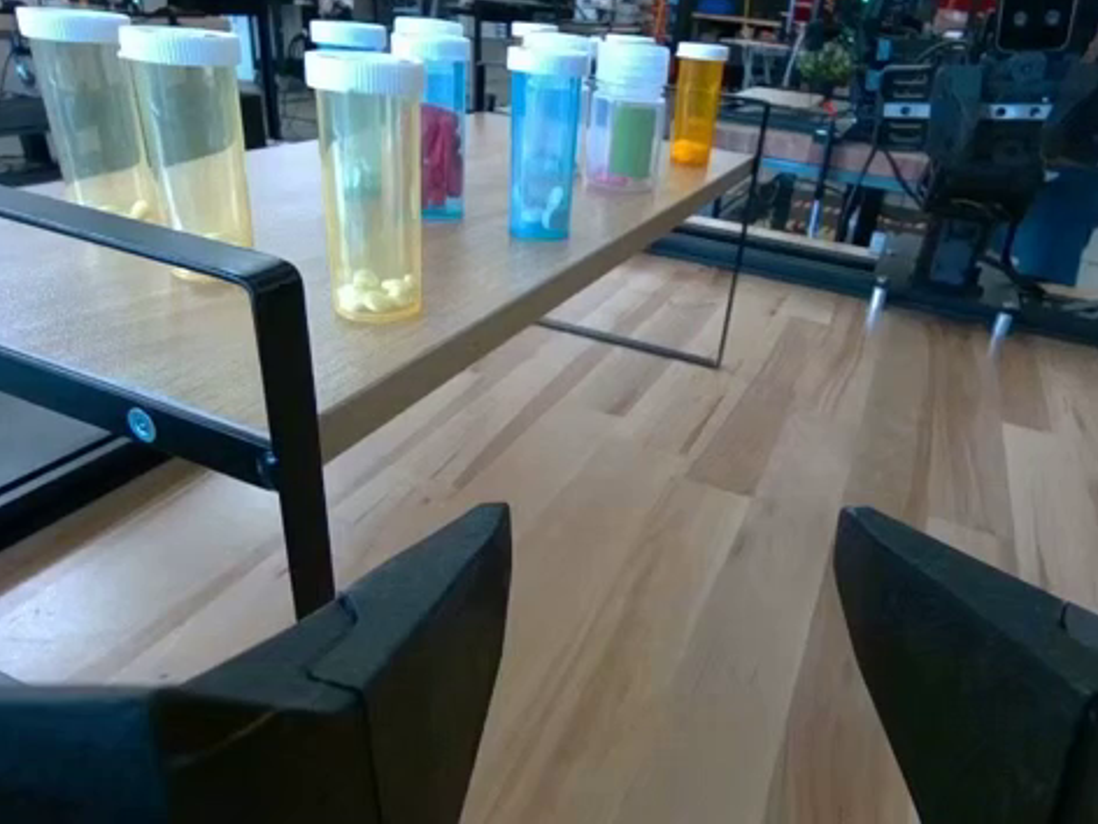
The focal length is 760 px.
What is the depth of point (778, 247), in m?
0.77
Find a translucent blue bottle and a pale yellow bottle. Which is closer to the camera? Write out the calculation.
Translucent blue bottle: at (550, 70), depth ≈ 24.6 cm
Pale yellow bottle: at (368, 82), depth ≈ 16.4 cm
Compare the depths: 16.4 < 24.6
Closer: pale yellow bottle
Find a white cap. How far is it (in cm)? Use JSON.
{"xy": [161, 45], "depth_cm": 17.7}
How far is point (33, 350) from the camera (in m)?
0.16
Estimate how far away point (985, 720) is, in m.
0.07
